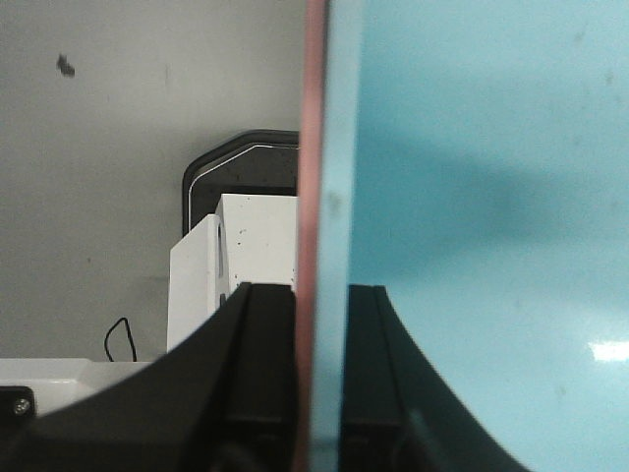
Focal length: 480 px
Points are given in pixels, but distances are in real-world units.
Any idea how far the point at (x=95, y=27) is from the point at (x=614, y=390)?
1028 mm
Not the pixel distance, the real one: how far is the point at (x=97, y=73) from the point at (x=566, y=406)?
988 mm
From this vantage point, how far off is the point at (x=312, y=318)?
87 mm
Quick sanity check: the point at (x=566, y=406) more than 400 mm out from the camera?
No
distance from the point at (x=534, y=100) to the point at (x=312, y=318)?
128 mm
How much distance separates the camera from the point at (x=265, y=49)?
1051 mm
